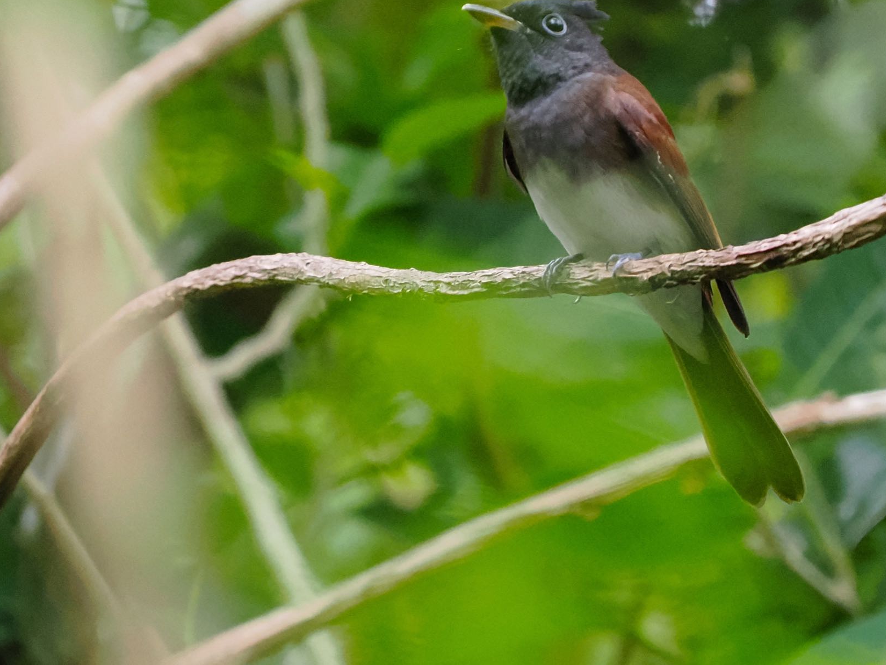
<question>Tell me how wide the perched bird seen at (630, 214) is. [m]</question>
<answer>0.049 metres</answer>
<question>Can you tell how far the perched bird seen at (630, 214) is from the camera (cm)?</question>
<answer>46.3 centimetres</answer>
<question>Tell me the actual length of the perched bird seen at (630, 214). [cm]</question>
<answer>16.5 centimetres</answer>
